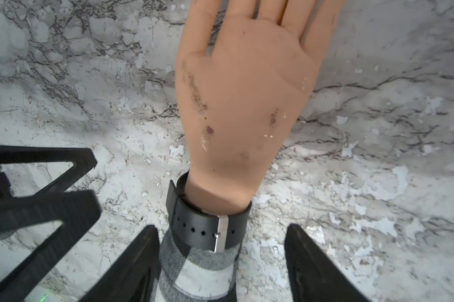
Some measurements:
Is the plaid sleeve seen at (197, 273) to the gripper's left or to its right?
Left!
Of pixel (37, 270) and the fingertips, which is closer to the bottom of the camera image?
Pixel (37, 270).
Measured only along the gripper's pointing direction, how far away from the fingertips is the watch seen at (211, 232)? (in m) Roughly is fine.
Roughly 0.02 m.
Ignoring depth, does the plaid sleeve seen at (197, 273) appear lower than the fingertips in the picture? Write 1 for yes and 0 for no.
1.
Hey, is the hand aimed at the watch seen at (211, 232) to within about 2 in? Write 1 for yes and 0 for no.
1
